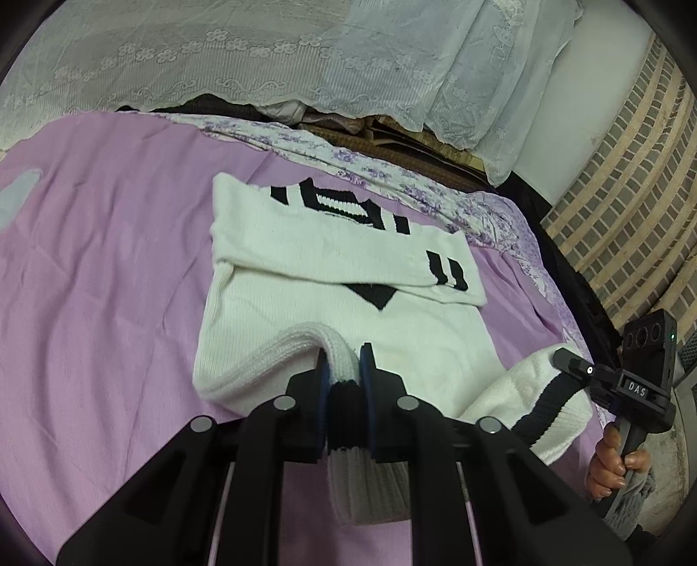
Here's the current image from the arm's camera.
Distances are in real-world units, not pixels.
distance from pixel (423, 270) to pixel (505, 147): 762 mm
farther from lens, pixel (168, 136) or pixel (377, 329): Pixel (168, 136)
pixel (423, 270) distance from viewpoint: 353 mm
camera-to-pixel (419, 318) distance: 293 mm
